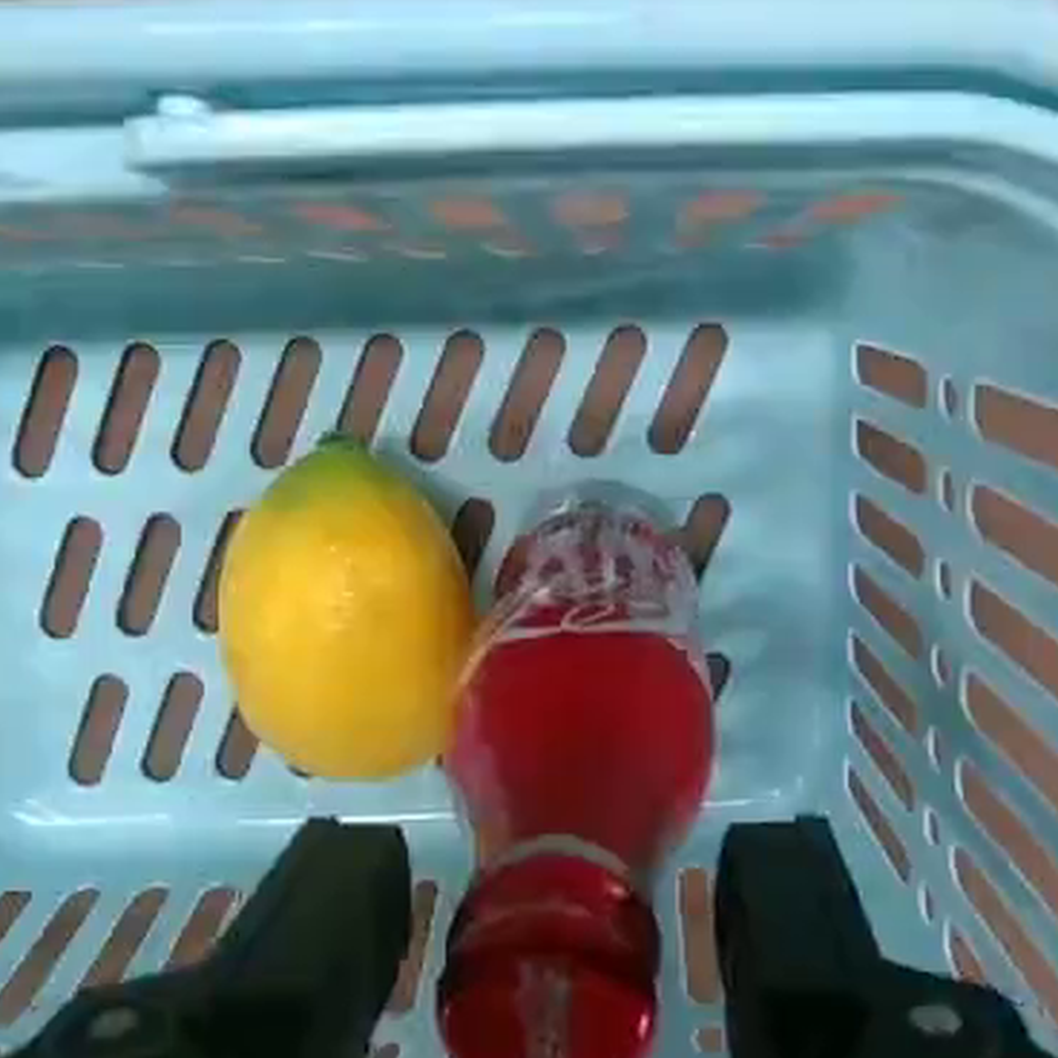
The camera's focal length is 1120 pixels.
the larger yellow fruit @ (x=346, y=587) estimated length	3.3 in
